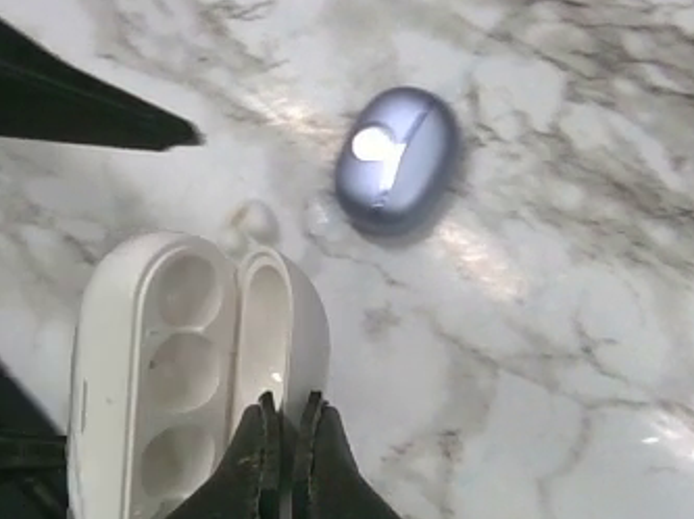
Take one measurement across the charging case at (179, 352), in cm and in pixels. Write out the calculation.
Physical span ≈ 5.3 cm
Edge pixels: (70, 436), (295, 265)
Apparent span = √((295 - 70)² + (436 - 265)²) = 283 px
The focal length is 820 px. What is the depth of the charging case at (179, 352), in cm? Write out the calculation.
Depth = focal length × physical span / apparent span = 820 × 5.3 / 283 = 15.4 cm
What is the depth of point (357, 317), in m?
0.36
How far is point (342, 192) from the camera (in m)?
0.35
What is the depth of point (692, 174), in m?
0.34
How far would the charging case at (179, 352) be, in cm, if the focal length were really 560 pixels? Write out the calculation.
Depth = focal length × physical span / apparent span = 560 × 5.3 / 283 = 10.5 cm
